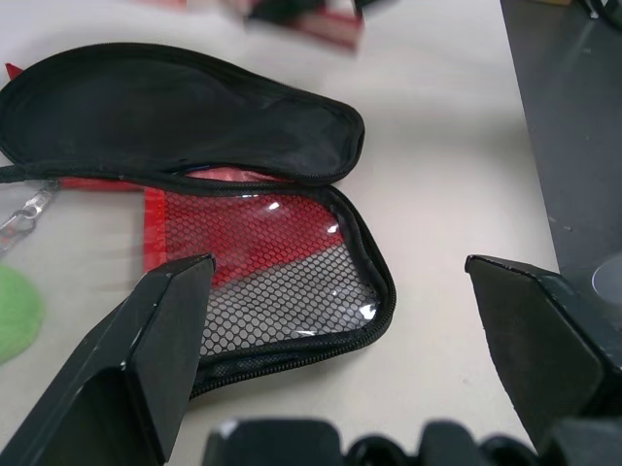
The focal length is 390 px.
Point column 530, row 319 is how far from the camera in m?
0.075 meters.

What depth does the camera see point column 98, row 235 at in m?
0.214 meters.

How much distance separates the camera from point column 591, row 344 in m?
0.061 meters.

Would you say point column 330, row 211 sits under 0.12 meters away from the camera? True or false?
False.

What's the distance from my viewpoint to point column 348, row 231 in m?
0.221 meters.

Tell me if point column 328, row 279 is beyond 0.09 meters from the camera. True or false?
True.

